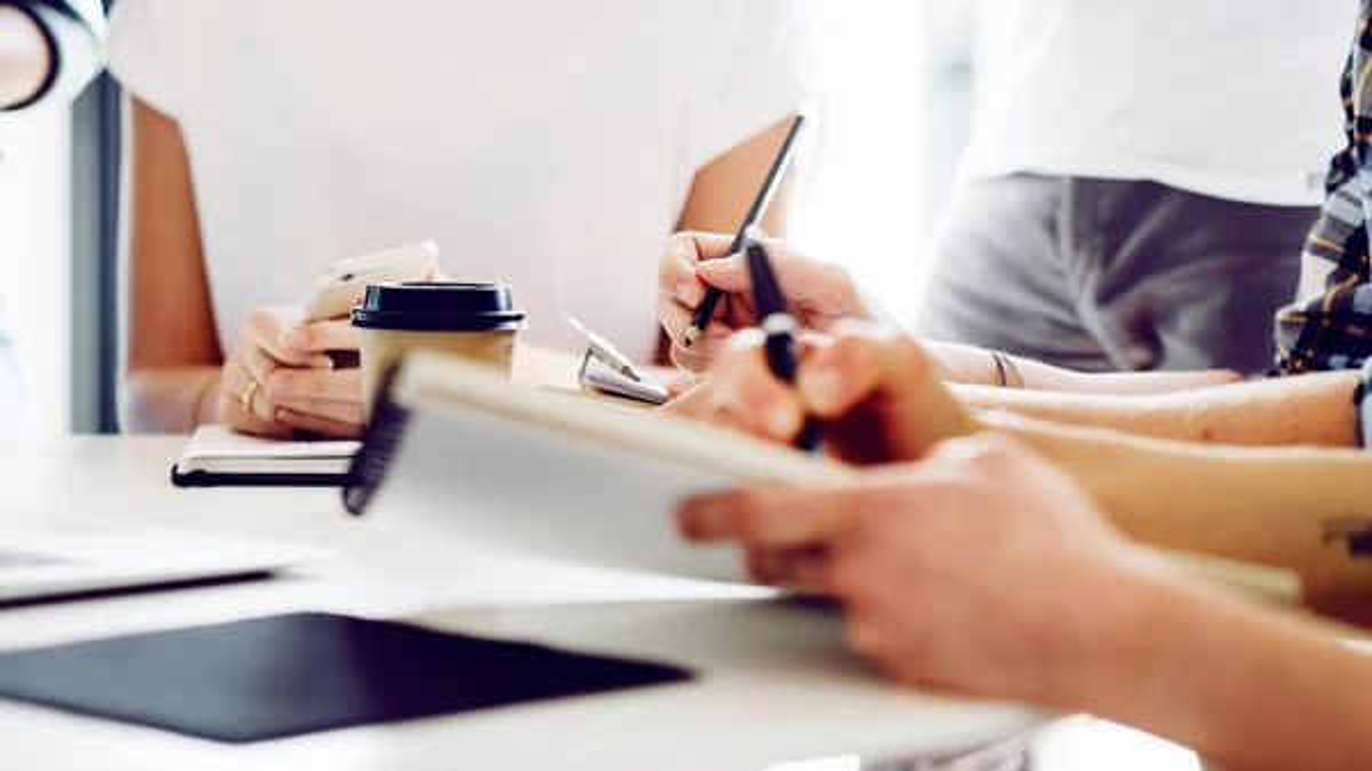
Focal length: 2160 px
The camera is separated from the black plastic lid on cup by 4 ft.
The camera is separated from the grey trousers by 6 ft.
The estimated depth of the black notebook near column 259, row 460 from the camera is 4 ft.
